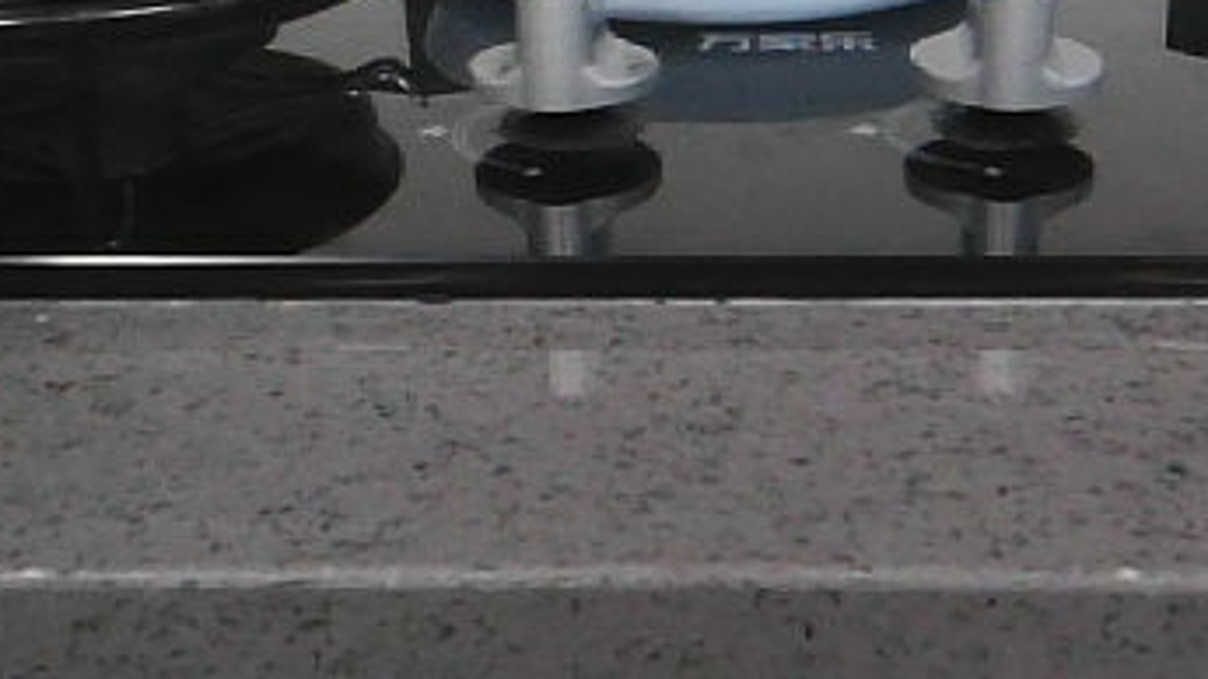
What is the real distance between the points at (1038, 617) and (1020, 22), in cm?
14.7
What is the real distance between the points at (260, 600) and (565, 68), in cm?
14.8
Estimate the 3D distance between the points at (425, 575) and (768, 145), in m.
0.624
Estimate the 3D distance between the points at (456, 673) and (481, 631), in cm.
0.8
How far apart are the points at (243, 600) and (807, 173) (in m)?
0.634
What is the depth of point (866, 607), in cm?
23.5
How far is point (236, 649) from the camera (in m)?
0.239
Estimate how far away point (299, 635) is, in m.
0.239
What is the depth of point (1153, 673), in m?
0.239
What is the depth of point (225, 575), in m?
0.236
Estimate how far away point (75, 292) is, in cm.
31.5
